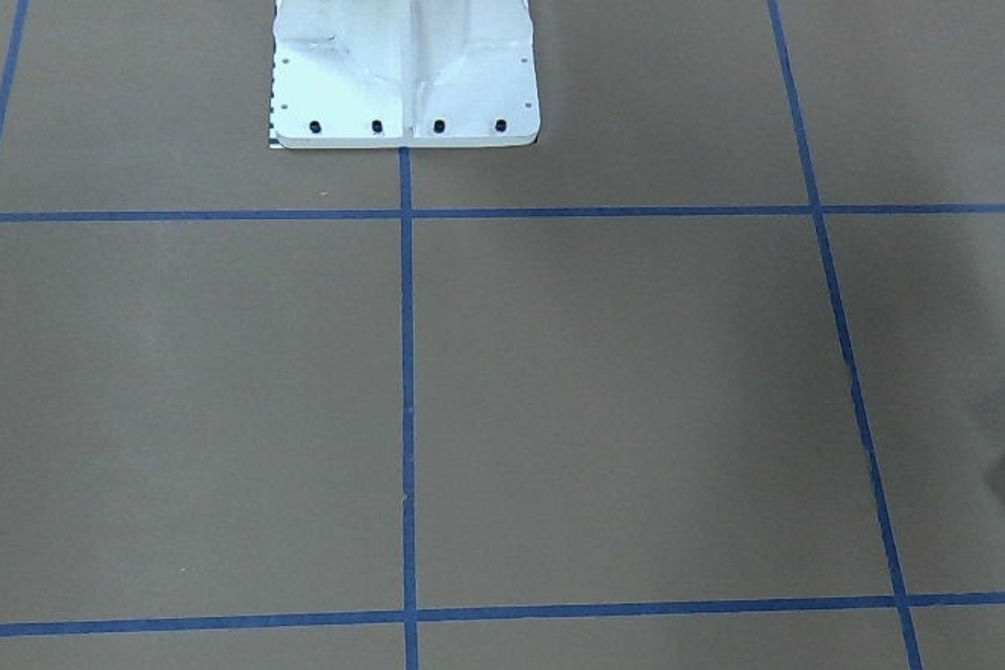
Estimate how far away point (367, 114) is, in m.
1.02
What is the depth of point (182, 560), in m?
0.84
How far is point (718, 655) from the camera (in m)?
0.83
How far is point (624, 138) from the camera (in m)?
1.05
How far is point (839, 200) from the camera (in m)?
1.02
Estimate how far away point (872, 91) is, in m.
1.08
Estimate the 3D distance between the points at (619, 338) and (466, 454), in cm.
18.4
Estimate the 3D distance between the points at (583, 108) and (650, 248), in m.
0.18
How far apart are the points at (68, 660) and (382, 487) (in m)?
0.28
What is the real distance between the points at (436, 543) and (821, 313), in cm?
42.4
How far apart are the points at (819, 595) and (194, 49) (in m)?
0.81
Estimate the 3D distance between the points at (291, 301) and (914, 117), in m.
0.67
